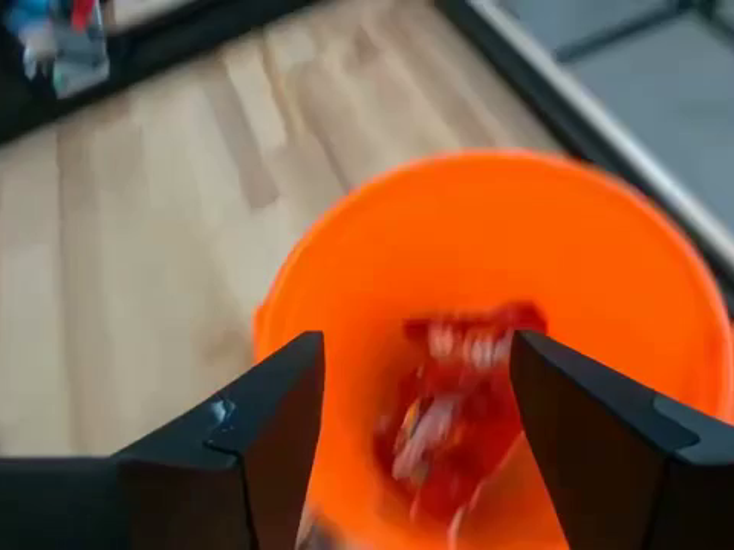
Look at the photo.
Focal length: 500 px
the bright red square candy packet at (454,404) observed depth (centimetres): 24
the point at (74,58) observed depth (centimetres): 46
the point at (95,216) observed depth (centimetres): 39
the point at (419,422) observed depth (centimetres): 23
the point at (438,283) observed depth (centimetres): 24
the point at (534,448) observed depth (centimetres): 9
